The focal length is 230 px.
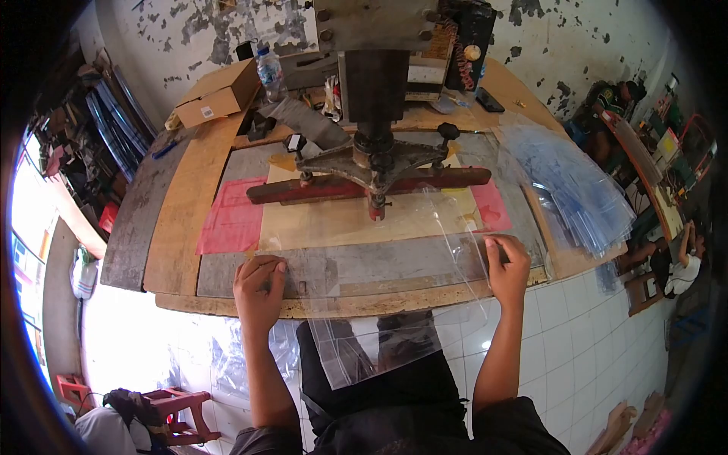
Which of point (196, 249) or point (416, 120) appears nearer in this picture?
point (196, 249)

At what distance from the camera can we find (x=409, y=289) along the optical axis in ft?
1.25

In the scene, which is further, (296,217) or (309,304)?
(296,217)

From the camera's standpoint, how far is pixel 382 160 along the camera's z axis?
0.953ft

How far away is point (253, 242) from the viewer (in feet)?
1.36

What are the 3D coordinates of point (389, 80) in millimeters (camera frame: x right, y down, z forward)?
(22, -160, 221)

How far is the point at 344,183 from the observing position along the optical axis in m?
0.41

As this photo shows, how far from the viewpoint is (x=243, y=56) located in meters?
0.76

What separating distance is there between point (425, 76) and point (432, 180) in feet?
0.89

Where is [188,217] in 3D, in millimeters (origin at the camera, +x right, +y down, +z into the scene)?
(-441, -19, 440)

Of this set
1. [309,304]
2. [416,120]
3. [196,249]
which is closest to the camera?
[309,304]

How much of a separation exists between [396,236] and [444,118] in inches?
16.39

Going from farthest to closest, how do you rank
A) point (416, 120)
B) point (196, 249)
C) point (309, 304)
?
point (416, 120)
point (196, 249)
point (309, 304)

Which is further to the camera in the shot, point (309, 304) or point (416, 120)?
point (416, 120)

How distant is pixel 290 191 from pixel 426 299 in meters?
0.30

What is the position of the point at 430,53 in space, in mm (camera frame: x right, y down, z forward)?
(134, -385, 406)

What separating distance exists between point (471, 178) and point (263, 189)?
0.40 m

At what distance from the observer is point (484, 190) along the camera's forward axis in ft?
1.57

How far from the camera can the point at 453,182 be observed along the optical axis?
0.43m

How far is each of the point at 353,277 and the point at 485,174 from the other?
332mm

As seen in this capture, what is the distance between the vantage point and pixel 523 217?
447mm

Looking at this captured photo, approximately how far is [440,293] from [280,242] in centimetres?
30.3

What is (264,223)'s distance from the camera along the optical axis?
1.426ft
